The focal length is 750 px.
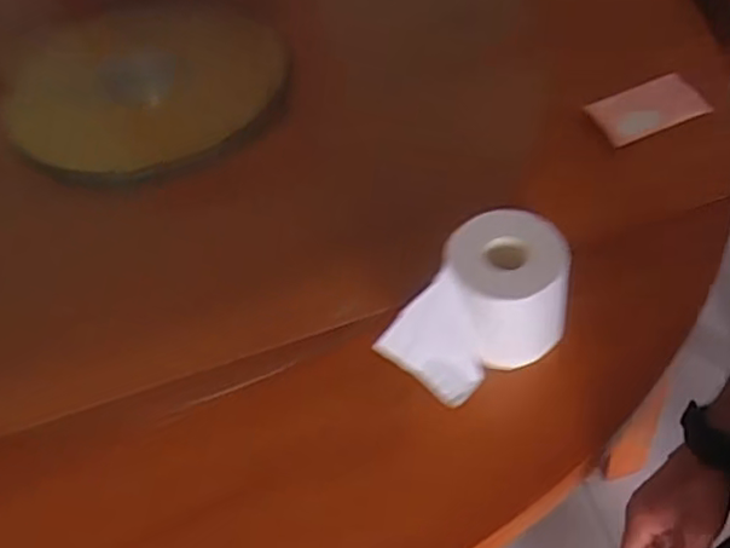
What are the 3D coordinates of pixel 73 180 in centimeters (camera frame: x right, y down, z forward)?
(-30.0, -9.6, 85.6)

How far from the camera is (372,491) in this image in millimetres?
640

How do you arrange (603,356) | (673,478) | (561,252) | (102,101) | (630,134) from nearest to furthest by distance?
(673,478)
(561,252)
(603,356)
(630,134)
(102,101)

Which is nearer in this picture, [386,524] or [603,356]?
[386,524]

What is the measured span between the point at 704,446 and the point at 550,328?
0.575 feet

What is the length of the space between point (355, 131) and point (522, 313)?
0.489 m

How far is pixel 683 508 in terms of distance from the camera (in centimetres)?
49.5

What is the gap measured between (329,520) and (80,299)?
0.337 m

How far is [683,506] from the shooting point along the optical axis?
0.495 m

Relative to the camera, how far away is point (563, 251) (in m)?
0.610

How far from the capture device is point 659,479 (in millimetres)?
522

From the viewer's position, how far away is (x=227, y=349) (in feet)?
2.513

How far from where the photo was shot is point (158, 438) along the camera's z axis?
0.649 m

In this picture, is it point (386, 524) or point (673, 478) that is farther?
point (386, 524)

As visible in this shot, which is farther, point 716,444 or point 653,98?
point 653,98

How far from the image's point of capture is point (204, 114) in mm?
971

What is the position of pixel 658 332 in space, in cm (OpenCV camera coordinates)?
(29.5, 5.8, 72.2)

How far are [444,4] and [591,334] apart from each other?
53.6 centimetres

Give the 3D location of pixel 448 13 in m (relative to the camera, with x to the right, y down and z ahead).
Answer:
(0.118, -0.351, 1.031)

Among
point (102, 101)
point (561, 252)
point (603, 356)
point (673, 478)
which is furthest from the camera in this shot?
point (102, 101)

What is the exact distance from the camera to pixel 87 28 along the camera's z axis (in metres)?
0.918

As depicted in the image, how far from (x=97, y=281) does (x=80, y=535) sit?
0.253 meters

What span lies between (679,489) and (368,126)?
69.7 centimetres
